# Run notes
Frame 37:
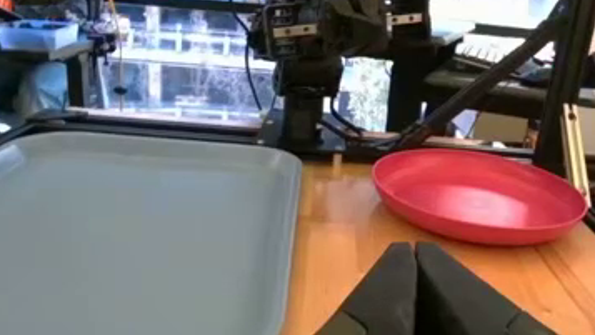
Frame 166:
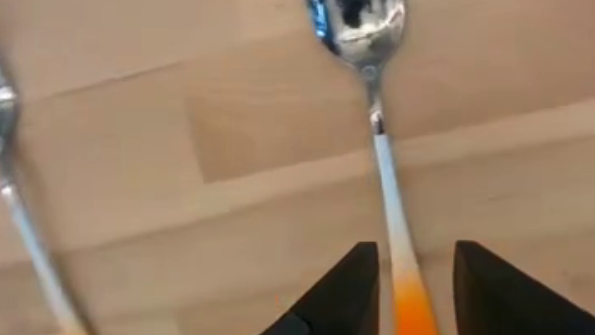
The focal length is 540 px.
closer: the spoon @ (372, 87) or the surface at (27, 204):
the spoon @ (372, 87)
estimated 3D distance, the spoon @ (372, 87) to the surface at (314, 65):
2.3 centimeters
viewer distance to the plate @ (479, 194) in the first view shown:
68.0 centimeters
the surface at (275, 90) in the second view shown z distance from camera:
20.2 centimeters
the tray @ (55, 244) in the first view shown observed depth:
50.1 centimeters
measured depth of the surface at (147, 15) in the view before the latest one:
331.9 centimeters
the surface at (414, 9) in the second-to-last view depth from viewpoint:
60.6 centimeters
